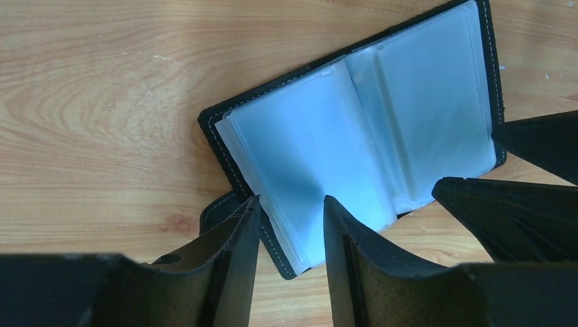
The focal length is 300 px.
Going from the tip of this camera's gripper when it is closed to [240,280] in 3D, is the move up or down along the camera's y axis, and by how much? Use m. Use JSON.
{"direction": "down", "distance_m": 0.017}

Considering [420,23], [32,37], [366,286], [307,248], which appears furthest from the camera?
[307,248]

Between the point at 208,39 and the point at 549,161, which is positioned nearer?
the point at 208,39

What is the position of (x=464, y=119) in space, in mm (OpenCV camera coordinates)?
(94, -26, 162)

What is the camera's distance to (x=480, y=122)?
0.166 metres

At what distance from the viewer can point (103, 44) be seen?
0.119 m

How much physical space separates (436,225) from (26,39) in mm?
230

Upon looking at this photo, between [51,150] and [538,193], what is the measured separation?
195 millimetres

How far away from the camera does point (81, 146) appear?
0.128m

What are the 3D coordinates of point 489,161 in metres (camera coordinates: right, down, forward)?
(0.118, -0.003, 0.176)

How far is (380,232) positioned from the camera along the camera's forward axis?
18.3cm

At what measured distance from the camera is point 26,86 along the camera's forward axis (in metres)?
0.117

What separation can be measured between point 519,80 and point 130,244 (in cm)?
23.7

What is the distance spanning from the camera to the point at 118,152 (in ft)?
0.433

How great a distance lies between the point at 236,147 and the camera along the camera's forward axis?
13.6cm

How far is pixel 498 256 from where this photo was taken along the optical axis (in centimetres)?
13.2

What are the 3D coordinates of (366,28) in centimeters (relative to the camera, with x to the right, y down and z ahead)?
(3.5, -6.7, 14.3)

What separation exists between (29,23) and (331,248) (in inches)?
5.67

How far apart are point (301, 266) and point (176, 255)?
0.326 feet

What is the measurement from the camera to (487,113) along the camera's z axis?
16.5 cm

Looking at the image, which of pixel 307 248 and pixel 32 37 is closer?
pixel 32 37

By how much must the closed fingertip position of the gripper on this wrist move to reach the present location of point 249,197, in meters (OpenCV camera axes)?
(-0.021, -0.002, -0.004)

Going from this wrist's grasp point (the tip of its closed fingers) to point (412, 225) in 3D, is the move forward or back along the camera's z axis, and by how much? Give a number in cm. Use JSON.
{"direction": "forward", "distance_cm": 3.7}

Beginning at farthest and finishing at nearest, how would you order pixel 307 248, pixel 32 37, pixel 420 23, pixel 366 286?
pixel 307 248 > pixel 420 23 > pixel 32 37 > pixel 366 286

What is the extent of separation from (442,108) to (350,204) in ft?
0.233

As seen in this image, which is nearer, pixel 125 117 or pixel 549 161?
pixel 125 117

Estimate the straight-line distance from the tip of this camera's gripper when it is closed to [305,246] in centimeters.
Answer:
2.9
